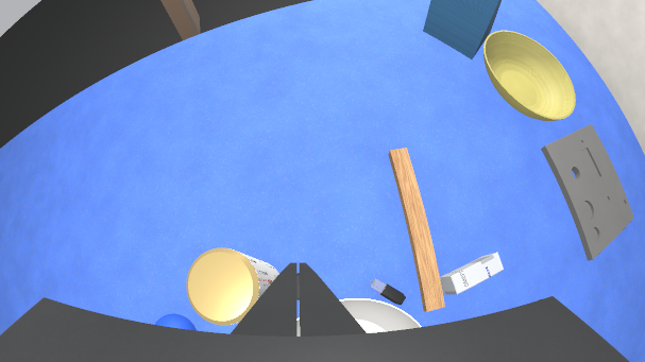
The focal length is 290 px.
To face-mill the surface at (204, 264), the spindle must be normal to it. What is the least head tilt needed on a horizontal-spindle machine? 89°
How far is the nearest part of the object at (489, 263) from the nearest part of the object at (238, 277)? 18.7 centimeters
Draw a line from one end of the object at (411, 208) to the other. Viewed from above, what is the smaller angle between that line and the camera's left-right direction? 81°
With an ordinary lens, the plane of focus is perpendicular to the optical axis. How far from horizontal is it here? 21°
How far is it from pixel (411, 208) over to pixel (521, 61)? 37.8 centimeters
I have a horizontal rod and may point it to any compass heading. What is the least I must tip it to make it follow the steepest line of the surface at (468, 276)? 1°
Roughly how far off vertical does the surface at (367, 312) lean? 38°
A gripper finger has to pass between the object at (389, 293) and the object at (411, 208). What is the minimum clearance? 2.0 centimeters
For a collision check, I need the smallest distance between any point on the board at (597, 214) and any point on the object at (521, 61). 3.4 centimeters
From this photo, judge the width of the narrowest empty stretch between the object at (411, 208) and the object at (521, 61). 18.0 centimeters
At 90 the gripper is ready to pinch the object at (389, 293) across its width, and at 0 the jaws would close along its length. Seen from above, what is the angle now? 35°
